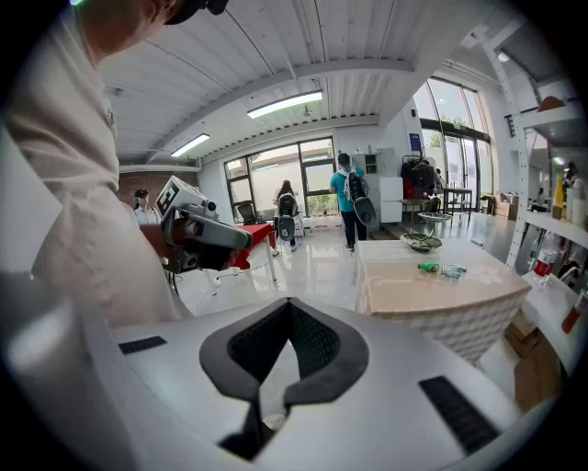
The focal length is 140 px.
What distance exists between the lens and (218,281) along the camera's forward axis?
6.427 feet

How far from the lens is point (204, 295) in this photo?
165.2cm

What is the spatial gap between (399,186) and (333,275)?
2.444 meters

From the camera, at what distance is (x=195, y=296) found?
1.625 meters

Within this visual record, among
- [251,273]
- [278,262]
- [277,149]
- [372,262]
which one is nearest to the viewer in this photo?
[372,262]

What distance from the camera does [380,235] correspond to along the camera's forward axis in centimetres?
267.3

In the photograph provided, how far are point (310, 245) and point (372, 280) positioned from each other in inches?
101.07

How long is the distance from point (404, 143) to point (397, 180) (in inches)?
45.52

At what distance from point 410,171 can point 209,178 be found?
581.8 cm

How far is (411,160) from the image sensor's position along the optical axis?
2361 mm

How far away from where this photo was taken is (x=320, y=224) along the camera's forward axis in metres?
3.634

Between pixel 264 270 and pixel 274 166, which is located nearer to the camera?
pixel 264 270

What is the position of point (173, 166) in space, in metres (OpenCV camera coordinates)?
(-3.373, -1.883, 3.027)

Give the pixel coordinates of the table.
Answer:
(442, 292)

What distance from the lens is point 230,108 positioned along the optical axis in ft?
6.019

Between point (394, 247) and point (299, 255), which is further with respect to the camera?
point (299, 255)

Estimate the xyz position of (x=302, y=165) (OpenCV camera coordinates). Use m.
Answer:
(0.312, -1.888, 3.691)

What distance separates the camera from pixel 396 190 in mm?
2552
